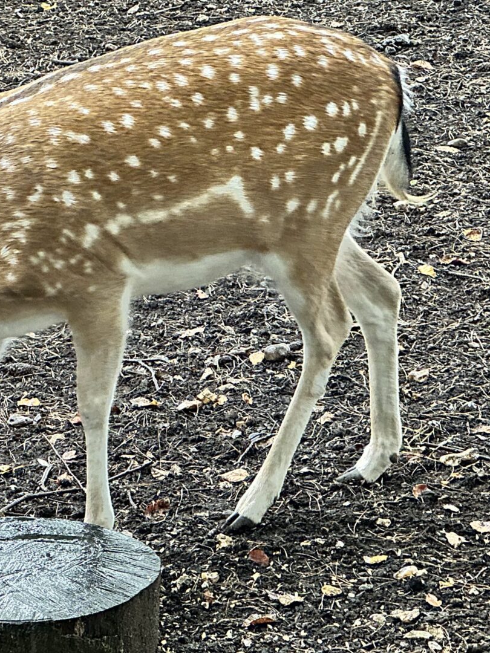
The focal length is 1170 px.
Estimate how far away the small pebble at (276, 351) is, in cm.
599.2
